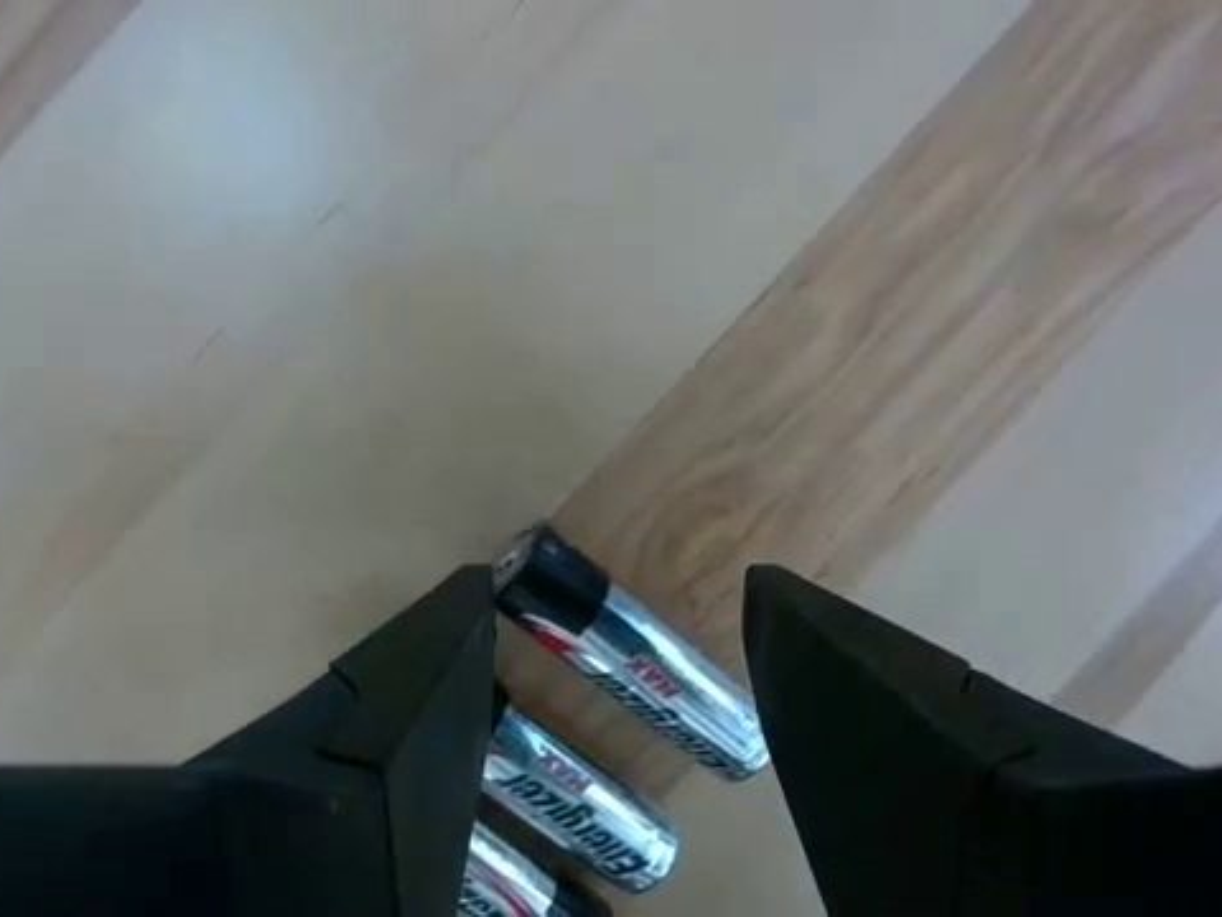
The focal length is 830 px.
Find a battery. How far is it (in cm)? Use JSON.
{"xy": [563, 599], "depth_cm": 11.7}
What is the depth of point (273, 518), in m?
0.119
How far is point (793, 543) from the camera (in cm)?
13.3
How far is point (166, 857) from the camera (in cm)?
3.5
